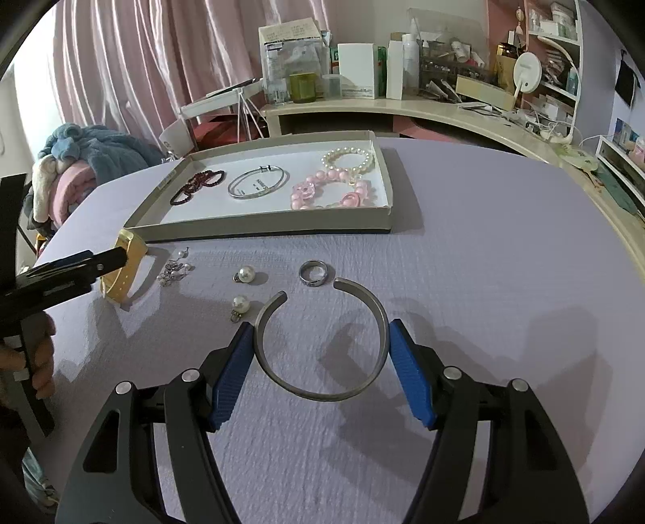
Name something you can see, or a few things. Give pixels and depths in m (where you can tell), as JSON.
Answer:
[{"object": "silver ring", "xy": [313, 274]}, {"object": "open grey cuff bangle", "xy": [323, 343]}, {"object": "shallow grey tray", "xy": [262, 232], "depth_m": 0.216}, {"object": "pearl bracelet", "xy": [349, 159]}, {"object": "cluttered desk", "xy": [403, 105], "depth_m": 0.576}]

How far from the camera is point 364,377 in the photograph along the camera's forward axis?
0.131 metres

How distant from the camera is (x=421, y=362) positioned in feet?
0.257

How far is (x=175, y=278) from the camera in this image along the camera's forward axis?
0.199 meters

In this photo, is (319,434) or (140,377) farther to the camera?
(140,377)

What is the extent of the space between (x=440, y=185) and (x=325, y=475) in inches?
11.33

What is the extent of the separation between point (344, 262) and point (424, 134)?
58.1 cm

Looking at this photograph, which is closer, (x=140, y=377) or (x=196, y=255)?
(x=140, y=377)

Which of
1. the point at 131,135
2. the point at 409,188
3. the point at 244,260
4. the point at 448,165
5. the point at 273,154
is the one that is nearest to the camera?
the point at 244,260

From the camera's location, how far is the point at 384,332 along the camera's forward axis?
119 millimetres

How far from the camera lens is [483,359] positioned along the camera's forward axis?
125 mm

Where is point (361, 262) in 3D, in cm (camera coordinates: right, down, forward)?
(3.0, 0.0, 18.9)

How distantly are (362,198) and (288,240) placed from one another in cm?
8.0

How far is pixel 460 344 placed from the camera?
0.443 feet

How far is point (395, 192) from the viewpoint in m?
0.248

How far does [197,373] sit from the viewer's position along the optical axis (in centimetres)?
7.0

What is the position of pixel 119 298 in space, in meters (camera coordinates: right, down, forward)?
(-0.196, 0.035, 0.179)

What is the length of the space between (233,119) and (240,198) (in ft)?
2.317
